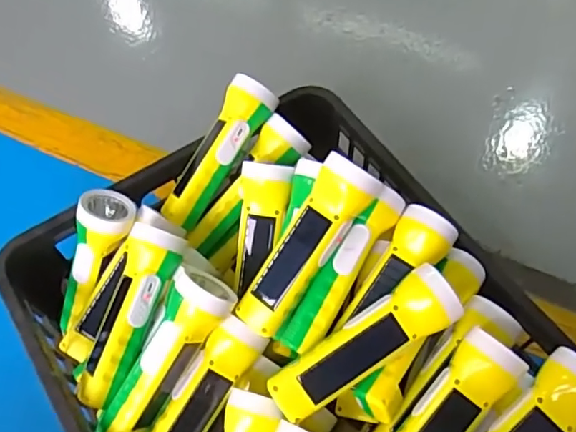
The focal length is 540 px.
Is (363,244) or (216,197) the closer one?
(363,244)

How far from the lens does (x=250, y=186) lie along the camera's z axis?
1.731 ft

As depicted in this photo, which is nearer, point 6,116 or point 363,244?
point 363,244

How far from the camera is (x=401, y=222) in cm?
49.6

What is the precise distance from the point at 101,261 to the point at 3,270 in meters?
0.090

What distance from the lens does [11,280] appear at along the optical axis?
1.724ft

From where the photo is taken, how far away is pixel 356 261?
0.477 meters

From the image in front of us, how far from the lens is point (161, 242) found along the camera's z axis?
1.643 feet

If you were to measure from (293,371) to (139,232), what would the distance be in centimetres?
19.0

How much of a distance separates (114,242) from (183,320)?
0.453 ft

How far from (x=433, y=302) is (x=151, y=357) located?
238 mm

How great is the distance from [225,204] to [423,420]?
0.288 metres

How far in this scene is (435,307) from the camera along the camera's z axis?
1.400ft

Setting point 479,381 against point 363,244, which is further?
point 363,244

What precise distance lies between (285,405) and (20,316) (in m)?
0.263

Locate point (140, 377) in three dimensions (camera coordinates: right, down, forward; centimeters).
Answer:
(-12.5, 13.7, 46.1)

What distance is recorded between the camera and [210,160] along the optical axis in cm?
56.1

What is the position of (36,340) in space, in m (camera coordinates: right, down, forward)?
(-0.229, 0.113, 0.496)

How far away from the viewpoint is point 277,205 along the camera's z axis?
1.724ft

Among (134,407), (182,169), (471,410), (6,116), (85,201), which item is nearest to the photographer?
(471,410)

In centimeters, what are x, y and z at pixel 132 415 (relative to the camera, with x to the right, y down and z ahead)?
(-13.3, 17.0, 45.9)

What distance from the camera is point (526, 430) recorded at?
400 millimetres

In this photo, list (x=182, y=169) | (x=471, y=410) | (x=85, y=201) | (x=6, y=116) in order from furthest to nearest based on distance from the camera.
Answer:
(x=6, y=116)
(x=182, y=169)
(x=85, y=201)
(x=471, y=410)
